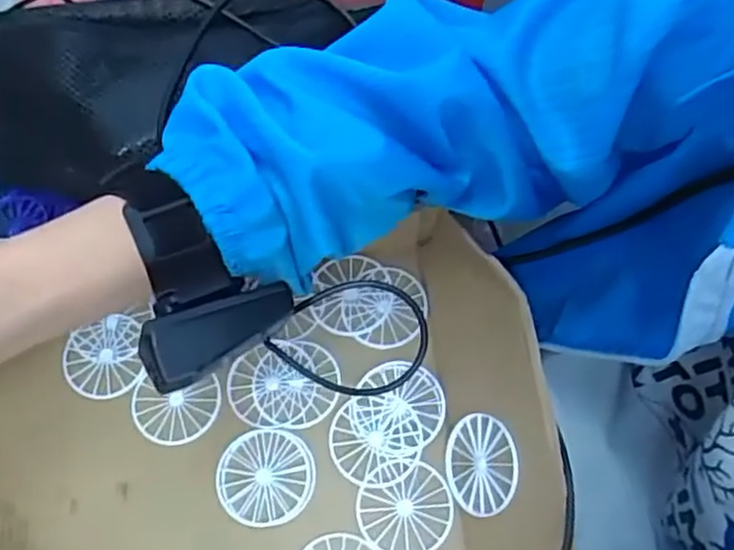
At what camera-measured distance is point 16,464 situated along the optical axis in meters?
0.390

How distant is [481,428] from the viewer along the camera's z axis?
362mm

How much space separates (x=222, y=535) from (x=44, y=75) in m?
0.287

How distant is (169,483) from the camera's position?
38.9 cm

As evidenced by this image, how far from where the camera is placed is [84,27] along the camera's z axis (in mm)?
431

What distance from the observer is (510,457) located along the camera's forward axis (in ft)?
1.132

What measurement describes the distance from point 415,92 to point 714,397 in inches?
8.45

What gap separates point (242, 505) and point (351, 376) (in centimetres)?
9.2

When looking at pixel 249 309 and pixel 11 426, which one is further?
pixel 11 426

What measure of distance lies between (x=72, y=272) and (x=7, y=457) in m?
0.163

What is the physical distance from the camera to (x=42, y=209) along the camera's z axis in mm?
454

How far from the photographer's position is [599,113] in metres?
0.286

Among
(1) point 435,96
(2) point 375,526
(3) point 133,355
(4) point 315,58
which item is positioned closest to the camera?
(1) point 435,96

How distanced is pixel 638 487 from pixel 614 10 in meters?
0.296

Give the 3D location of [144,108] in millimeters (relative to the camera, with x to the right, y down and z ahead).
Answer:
(-135, -101, 423)

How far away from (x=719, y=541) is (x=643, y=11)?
0.738 feet

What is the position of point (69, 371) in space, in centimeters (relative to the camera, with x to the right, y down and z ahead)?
(-17.5, 5.7, 41.2)

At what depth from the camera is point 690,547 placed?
33.1cm

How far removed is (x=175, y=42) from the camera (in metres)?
0.446

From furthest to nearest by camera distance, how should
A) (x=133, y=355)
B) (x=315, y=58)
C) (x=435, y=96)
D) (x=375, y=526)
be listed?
1. (x=133, y=355)
2. (x=375, y=526)
3. (x=315, y=58)
4. (x=435, y=96)

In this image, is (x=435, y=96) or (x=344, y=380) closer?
(x=435, y=96)

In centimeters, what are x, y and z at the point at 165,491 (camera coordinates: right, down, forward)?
(-11.2, 12.0, 38.7)

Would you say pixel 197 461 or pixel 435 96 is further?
pixel 197 461
